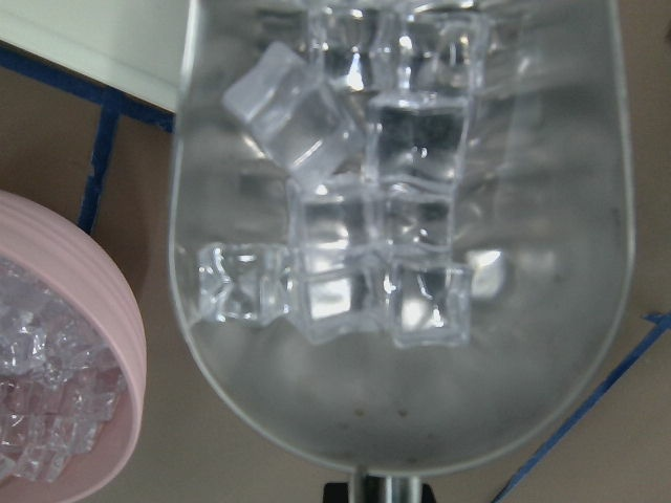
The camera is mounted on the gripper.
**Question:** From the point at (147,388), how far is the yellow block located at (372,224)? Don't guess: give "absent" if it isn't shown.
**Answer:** absent

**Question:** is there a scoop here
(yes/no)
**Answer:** yes

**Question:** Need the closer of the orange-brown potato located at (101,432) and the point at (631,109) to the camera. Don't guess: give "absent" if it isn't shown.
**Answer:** absent

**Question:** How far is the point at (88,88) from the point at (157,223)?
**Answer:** approximately 0.084 m

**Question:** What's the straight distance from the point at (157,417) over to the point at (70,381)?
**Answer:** approximately 0.108 m

